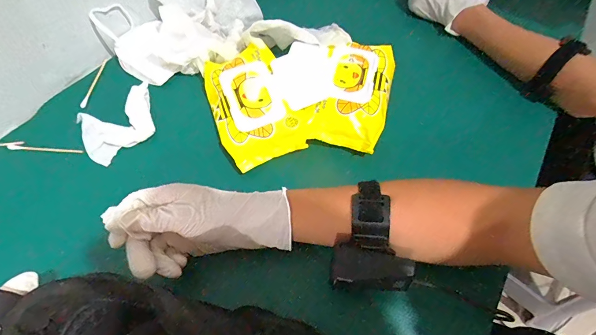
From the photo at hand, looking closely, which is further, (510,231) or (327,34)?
(327,34)

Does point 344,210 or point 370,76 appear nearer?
point 344,210

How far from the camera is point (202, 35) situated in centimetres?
48.0

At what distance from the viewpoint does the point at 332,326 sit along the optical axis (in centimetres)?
33.9

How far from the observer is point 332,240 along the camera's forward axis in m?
0.33

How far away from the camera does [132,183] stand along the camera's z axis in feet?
1.37

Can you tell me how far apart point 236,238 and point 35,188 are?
28.3 cm

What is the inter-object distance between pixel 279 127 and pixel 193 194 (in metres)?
0.14

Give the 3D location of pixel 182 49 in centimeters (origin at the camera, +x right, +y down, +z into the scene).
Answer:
(-16.7, -17.0, 47.6)

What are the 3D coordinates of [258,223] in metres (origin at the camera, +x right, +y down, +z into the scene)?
(-0.038, 0.053, 0.312)

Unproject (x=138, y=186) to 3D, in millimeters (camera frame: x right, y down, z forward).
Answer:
(-204, 24, 420)

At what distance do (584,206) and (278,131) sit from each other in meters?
0.29

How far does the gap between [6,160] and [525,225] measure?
1.882ft

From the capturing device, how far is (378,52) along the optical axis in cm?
45.3

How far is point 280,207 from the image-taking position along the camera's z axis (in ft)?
1.03

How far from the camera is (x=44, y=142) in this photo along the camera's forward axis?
500 millimetres

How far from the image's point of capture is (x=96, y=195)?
1.352 ft

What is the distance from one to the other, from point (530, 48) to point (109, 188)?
610mm

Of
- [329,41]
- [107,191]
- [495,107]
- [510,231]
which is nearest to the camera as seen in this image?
[510,231]

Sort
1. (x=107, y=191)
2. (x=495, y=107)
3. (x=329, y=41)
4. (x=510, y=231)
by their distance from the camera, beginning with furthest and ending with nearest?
(x=495, y=107)
(x=329, y=41)
(x=107, y=191)
(x=510, y=231)

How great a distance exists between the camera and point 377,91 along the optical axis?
1.380 ft

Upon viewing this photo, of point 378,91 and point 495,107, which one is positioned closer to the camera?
point 378,91

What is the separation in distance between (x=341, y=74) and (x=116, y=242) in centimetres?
32.2
